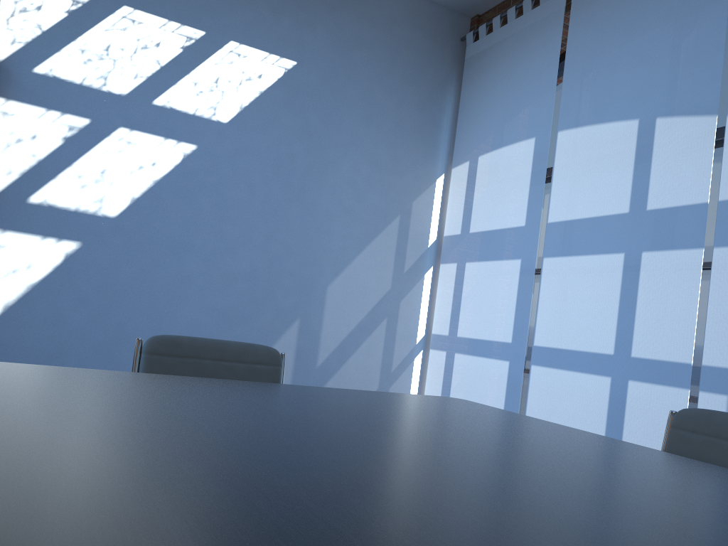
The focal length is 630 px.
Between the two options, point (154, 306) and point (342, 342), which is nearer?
point (154, 306)

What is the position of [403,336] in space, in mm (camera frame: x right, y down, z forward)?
(346, 338, 5530)

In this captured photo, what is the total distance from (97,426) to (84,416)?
0.10 m

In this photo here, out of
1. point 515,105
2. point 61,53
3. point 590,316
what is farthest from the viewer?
point 515,105

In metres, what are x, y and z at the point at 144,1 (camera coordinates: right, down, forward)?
(-1.57, -2.12, 4.50)

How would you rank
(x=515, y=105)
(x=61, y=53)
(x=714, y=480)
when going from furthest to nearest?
(x=515, y=105), (x=61, y=53), (x=714, y=480)

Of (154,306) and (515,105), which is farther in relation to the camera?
(515,105)

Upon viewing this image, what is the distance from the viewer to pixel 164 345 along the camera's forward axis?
220 cm

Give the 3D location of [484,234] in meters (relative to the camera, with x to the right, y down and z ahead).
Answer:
(0.97, -0.51, 5.07)

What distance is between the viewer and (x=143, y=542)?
0.57 m

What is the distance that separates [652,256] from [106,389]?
3.17 m

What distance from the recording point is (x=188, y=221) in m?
4.66

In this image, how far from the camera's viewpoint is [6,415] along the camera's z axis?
1045mm

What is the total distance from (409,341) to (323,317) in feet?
2.84

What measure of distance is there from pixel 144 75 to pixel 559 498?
4442mm

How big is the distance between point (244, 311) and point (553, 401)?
7.74 ft

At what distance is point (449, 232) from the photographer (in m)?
5.51

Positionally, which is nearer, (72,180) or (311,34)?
(72,180)

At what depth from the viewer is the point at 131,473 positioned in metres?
0.79

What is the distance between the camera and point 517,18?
5.08 meters

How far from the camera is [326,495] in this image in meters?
0.80

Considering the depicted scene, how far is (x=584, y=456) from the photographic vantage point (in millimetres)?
1401

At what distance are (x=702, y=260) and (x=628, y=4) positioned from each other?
72.0 inches
